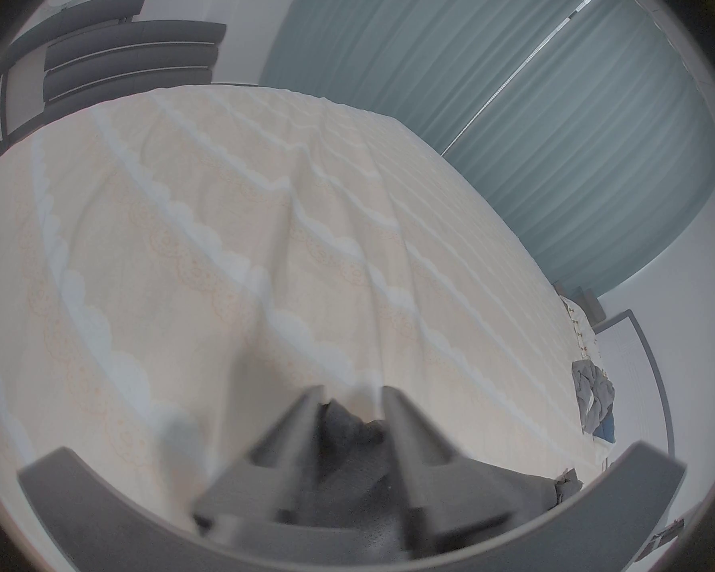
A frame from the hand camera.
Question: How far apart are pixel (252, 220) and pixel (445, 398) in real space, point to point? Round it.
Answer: 19 centimetres

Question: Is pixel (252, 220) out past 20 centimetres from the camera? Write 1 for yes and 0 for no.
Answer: 0

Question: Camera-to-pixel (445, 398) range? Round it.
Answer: 14 centimetres

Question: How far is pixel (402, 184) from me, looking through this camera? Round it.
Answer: 31 centimetres

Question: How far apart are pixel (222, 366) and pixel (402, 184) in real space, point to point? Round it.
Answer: 33 centimetres

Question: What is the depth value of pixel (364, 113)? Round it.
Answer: 56 centimetres

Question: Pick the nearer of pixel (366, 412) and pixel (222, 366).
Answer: Pixel (222, 366)

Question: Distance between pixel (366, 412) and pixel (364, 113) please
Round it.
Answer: 78 centimetres

